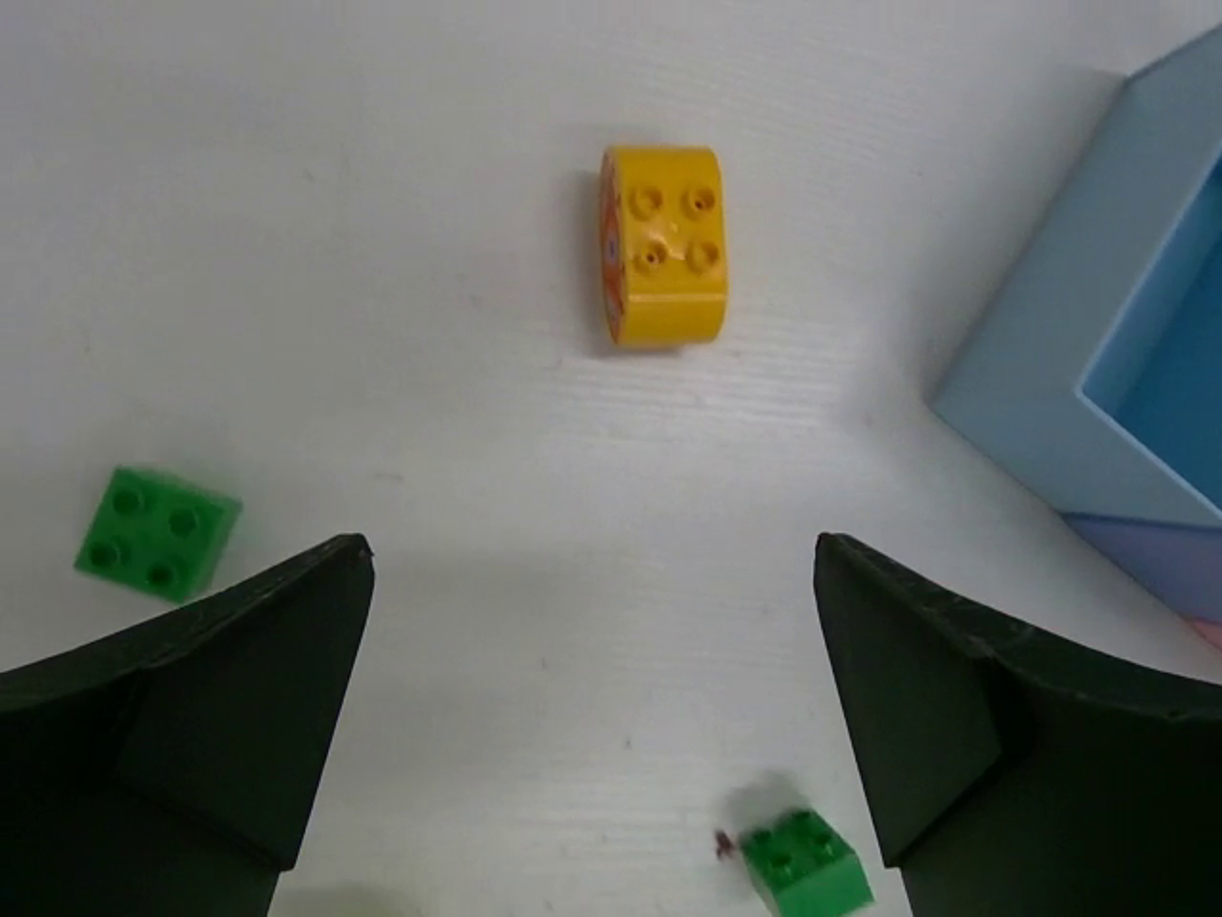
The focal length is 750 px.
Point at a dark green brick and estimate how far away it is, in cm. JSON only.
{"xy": [159, 533], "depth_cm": 21.3}
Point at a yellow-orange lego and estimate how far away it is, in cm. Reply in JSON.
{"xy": [659, 191], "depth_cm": 22.0}
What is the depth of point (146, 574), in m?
0.211
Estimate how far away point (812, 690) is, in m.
0.276
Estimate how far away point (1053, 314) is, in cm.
24.4
